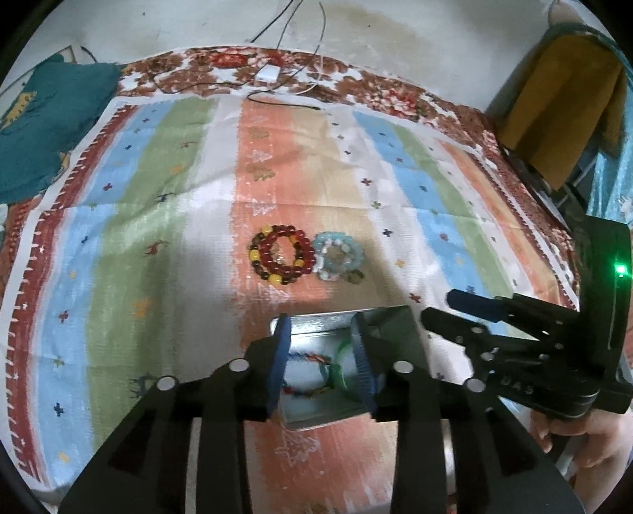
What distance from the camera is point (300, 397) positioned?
21.5 centimetres

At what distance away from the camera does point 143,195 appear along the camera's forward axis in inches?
11.52

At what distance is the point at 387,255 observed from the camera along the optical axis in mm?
351

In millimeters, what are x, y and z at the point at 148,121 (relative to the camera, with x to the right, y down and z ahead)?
(-380, -308, 396)

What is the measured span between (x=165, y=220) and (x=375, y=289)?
297 millimetres

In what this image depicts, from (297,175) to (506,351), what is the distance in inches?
14.83

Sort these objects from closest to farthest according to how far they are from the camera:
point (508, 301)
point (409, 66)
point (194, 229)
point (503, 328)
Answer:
point (508, 301)
point (194, 229)
point (503, 328)
point (409, 66)

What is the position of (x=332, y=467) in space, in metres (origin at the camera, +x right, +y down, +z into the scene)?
(0.014, 0.205, 0.173)

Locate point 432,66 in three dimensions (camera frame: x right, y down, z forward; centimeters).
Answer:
(52.6, -88.3, 77.7)

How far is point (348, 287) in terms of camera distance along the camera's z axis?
11.98 inches

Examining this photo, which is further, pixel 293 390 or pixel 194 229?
pixel 194 229

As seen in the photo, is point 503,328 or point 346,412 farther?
point 503,328

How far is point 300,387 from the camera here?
8.71 inches

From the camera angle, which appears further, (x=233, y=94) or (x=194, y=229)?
(x=233, y=94)

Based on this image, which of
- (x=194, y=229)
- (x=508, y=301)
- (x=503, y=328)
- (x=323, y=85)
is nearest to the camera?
(x=508, y=301)

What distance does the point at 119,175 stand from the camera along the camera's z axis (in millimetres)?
302

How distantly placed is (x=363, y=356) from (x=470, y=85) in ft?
4.66

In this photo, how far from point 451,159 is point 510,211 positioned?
27.2cm

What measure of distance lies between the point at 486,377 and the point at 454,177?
659mm

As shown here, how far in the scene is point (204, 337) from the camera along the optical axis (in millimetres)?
219

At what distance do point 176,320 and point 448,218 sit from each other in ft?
1.64

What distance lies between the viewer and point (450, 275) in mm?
362

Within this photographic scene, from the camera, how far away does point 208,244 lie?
0.929 feet
